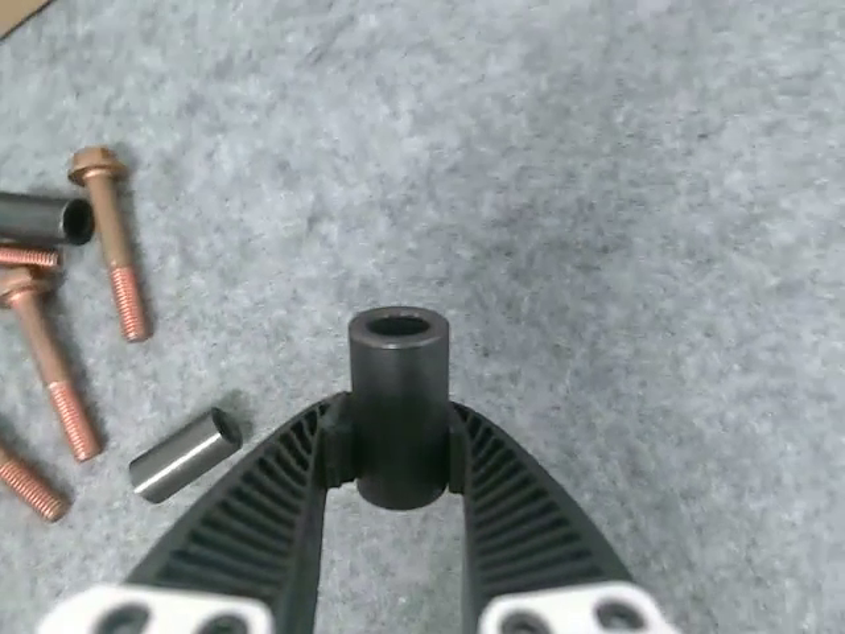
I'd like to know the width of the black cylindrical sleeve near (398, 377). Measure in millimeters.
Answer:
Looks like 19 millimeters.
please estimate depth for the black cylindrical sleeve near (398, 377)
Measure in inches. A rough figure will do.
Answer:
Roughly 4 inches.
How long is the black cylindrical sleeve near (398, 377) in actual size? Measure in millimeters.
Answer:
Maybe 42 millimeters.
